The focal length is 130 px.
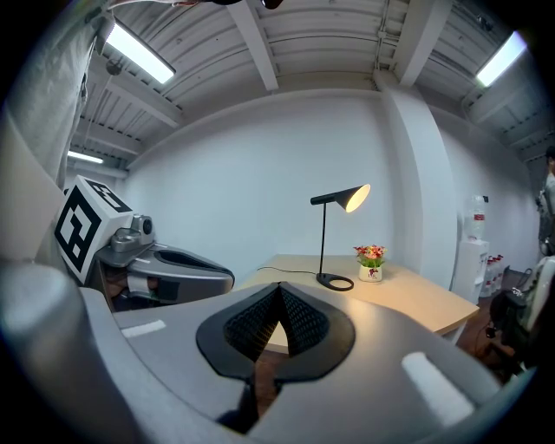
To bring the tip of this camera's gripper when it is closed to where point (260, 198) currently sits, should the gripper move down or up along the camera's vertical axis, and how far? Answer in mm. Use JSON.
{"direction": "up", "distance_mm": 274}

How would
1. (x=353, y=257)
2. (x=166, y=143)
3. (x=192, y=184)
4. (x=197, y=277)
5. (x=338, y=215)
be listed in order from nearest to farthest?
1. (x=197, y=277)
2. (x=353, y=257)
3. (x=338, y=215)
4. (x=192, y=184)
5. (x=166, y=143)

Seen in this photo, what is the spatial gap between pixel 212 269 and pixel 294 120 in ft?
5.353

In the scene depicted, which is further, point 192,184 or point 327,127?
point 192,184

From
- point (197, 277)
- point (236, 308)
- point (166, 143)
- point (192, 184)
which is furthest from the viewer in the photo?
point (166, 143)

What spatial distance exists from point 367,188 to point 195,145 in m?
2.203

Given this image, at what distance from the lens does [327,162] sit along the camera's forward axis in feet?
3.828

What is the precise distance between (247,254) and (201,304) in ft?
4.453

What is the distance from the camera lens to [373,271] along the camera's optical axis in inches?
20.97

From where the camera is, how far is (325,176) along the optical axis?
1.170m

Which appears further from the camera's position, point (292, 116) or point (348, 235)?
point (292, 116)

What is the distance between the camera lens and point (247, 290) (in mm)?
89

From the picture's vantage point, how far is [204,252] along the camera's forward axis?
150.1 centimetres

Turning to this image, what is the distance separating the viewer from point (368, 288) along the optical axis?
0.492 meters

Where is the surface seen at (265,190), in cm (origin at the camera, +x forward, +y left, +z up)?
(131.2, 13.0, 30.0)

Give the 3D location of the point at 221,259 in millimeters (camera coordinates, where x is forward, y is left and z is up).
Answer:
(1430, 668, -470)

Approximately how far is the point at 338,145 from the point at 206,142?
1697mm

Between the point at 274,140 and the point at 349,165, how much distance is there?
823 millimetres

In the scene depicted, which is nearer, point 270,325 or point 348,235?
point 270,325

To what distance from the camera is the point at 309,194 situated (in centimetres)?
120.4

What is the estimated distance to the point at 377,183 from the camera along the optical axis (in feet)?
3.426

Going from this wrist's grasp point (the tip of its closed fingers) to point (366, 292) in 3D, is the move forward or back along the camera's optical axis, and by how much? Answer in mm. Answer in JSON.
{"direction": "forward", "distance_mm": 354}

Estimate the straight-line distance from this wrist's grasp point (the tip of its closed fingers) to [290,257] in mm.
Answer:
1073

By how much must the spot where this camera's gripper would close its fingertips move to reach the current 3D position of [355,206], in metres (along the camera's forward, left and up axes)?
(0.447, -0.365, 0.113)

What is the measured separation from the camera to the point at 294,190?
1241 millimetres

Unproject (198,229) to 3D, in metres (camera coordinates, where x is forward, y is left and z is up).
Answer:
(1.533, 1.036, -0.125)

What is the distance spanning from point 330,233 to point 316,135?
3.289 ft
